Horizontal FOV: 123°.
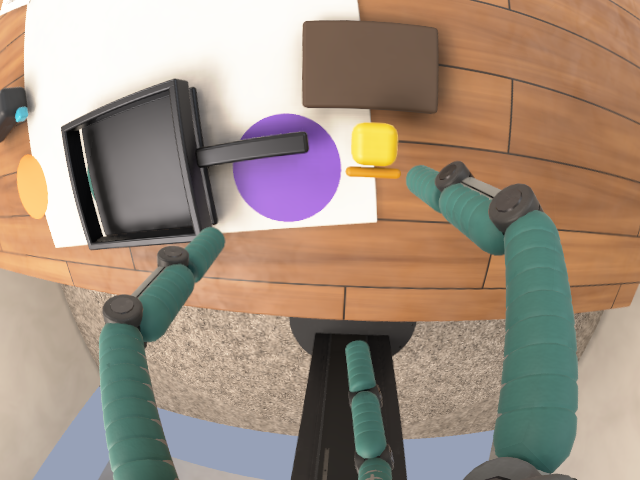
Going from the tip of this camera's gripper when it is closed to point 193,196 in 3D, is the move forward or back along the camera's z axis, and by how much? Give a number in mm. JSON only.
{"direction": "forward", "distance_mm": 95}

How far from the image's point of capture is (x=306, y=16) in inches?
8.96

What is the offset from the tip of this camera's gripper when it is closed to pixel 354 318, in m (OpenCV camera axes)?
(0.036, 0.080, 0.183)

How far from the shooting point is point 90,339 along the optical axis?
1.569m

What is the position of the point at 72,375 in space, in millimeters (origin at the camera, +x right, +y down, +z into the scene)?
(-1709, 936, 1414)

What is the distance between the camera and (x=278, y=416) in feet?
5.243

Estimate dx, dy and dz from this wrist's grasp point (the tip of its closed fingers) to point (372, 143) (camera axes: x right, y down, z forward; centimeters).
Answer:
(3.1, -8.2, 3.3)

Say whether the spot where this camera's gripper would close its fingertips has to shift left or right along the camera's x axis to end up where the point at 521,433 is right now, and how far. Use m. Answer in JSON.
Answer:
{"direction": "right", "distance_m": 0.026}

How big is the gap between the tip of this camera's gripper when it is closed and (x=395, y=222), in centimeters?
15.5

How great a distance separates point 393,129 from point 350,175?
4.6cm

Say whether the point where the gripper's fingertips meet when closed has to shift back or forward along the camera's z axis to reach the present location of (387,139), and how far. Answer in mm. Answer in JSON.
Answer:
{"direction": "forward", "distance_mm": 31}

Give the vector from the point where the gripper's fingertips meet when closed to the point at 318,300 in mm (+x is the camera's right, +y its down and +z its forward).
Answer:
(-7, 56, 177)

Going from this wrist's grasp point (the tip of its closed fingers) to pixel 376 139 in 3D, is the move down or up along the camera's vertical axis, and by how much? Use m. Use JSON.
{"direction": "up", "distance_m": 0.085}

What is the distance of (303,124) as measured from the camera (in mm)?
269

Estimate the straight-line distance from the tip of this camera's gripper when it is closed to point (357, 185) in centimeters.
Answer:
14.2

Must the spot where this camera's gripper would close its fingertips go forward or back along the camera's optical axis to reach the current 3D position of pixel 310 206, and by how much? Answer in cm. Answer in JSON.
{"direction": "forward", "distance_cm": 13.3}

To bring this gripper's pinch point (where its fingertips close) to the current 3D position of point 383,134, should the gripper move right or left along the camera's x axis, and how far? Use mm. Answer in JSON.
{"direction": "right", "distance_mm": 39}

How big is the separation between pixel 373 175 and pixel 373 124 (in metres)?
0.037

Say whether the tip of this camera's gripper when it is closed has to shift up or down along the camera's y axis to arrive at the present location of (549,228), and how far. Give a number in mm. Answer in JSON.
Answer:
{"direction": "up", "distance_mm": 17}

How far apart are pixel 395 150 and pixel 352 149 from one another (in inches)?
1.22
